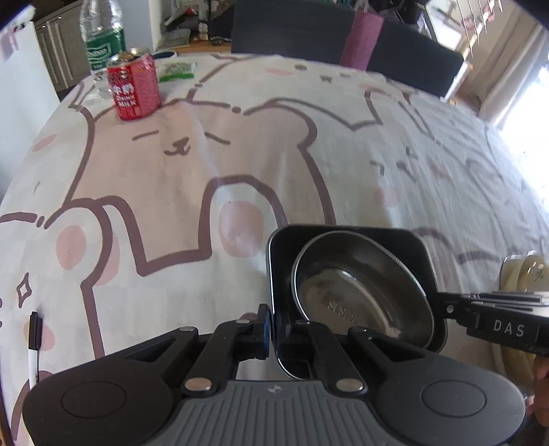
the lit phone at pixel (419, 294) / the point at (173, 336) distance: Not in frame
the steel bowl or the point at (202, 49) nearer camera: The steel bowl
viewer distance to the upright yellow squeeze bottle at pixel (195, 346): Not in frame
